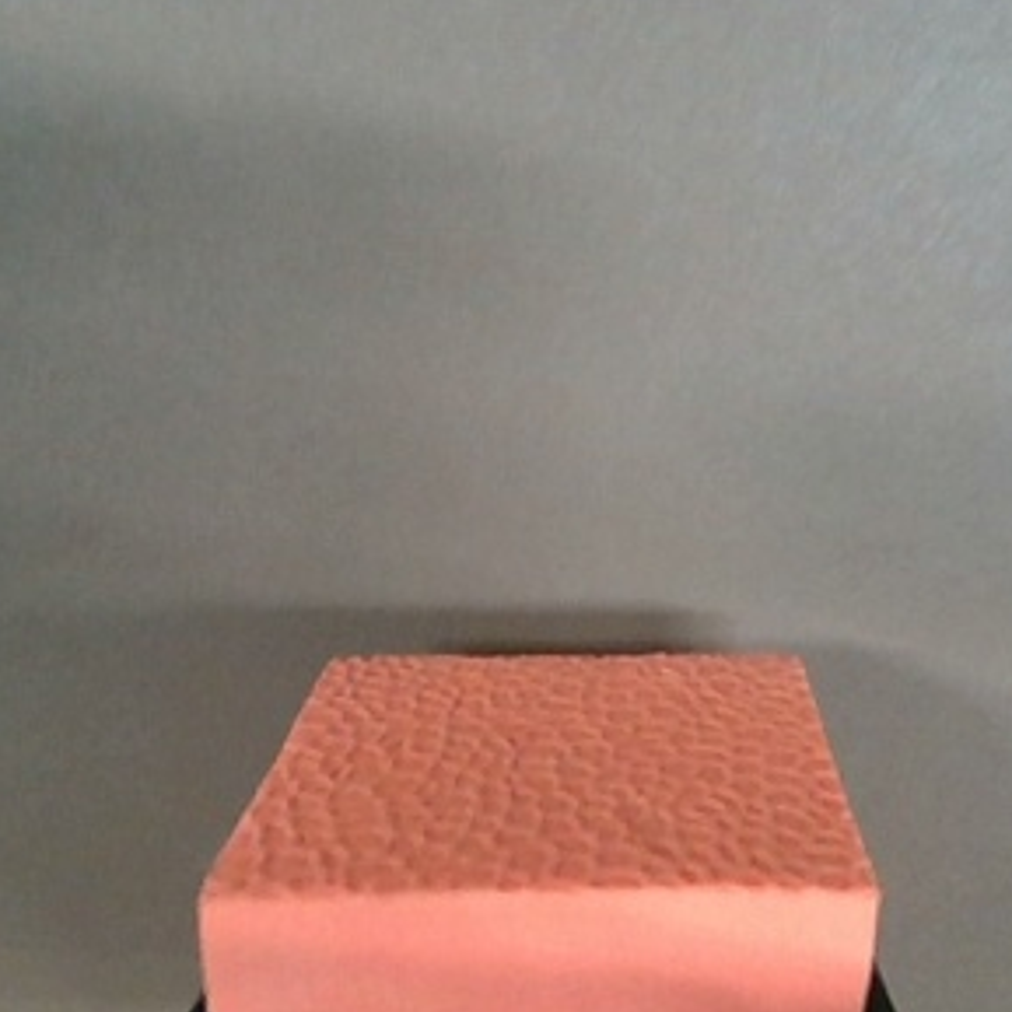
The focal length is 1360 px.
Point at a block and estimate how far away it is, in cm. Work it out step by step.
Position in the image: (541, 912)
Edge pixels: (204, 976), (866, 976)
Size in the image = 866 - 204 = 662 px
Actual size ≈ 5.9 cm
Depth = focal length · actual size / size in the image = 1360 · 5.9 / 662 = 12.1 cm
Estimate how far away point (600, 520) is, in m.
0.19
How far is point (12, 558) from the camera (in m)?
0.19
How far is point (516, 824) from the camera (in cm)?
13.1
